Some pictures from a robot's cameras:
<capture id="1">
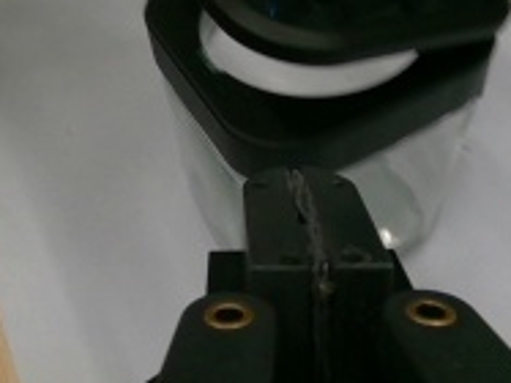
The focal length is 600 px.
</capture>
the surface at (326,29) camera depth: 4.8 inches
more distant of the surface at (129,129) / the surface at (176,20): the surface at (129,129)
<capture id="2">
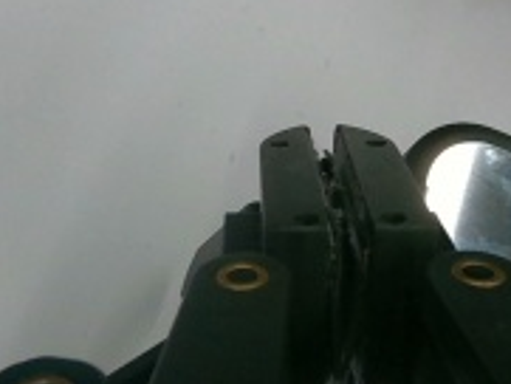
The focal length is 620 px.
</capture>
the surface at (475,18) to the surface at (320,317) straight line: 8.0 inches
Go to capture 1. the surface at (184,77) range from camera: 5.5 inches
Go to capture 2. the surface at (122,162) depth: 8.0 inches
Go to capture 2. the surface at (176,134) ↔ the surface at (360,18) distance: 3.5 inches
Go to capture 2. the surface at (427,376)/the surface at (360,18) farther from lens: the surface at (360,18)
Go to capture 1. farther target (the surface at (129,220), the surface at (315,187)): the surface at (129,220)
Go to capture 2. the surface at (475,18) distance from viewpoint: 9.8 inches
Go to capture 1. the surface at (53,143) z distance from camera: 9.3 inches
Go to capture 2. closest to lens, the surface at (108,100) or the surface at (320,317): the surface at (320,317)
